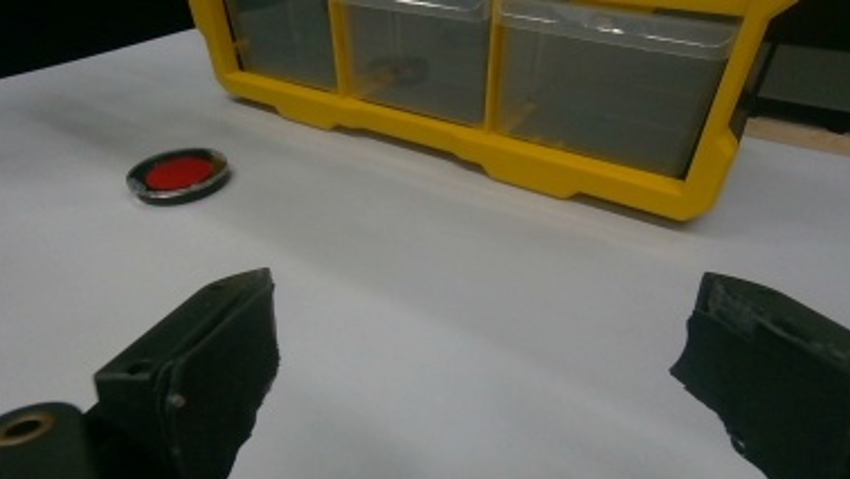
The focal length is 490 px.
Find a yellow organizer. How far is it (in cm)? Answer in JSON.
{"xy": [576, 95], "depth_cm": 27.2}
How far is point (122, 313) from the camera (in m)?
0.228
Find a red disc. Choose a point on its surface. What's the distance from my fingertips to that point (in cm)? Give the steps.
Where the fingertips would meet: at (469, 297), depth ≈ 11.2 cm
Red disc: at (178, 174), depth ≈ 31.2 cm
Forward = object depth − fingertip depth = 31.2 − 11.2 = 20.0 cm
Right of the fingertips ≈ -17.1 cm
Down from the fingertips ≈ -6.7 cm
Straight-line distance = √(forward² + right² + down²) = √(20.0² + (-17.1)² + (-6.7)²) = 27.2 cm
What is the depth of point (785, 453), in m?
0.072
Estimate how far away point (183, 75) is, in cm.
48.4
